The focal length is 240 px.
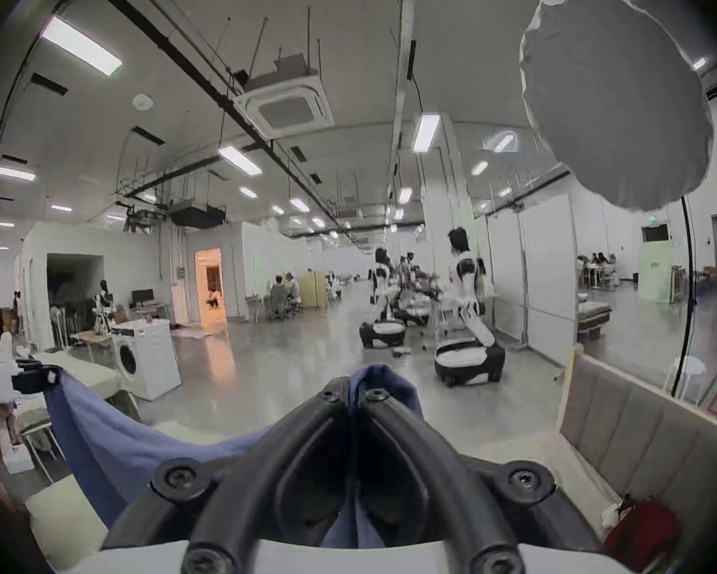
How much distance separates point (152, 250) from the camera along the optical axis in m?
5.844

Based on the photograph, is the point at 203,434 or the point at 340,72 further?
the point at 340,72

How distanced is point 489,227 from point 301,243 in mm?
6149

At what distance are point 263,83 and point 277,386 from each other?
3.461 metres

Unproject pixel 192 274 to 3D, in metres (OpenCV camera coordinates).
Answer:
(-5.470, -0.359, 6.838)

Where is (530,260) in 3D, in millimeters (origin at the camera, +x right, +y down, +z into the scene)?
(2107, -309, 2498)

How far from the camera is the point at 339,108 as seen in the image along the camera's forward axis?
4.800 metres

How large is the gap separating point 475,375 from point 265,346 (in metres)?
3.602

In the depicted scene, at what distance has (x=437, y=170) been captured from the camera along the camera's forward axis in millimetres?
5383

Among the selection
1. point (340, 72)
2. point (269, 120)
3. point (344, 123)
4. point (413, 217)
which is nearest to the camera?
point (269, 120)

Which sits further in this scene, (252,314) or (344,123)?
(252,314)

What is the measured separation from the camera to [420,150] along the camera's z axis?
4063 millimetres

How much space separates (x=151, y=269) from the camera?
5.814 meters

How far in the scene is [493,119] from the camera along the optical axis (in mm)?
4992

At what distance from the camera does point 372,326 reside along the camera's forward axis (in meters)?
3.718

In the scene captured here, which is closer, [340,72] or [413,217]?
[340,72]

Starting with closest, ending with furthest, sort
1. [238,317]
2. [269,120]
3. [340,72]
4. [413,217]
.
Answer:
[269,120] → [340,72] → [238,317] → [413,217]

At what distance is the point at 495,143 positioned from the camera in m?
5.951

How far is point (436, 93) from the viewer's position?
4.254 m

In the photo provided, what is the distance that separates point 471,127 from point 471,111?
2.454ft

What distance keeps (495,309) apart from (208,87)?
5.252 metres

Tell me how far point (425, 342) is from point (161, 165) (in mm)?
8588

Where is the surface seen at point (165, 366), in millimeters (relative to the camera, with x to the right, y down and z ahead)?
(-2238, 946, 2155)
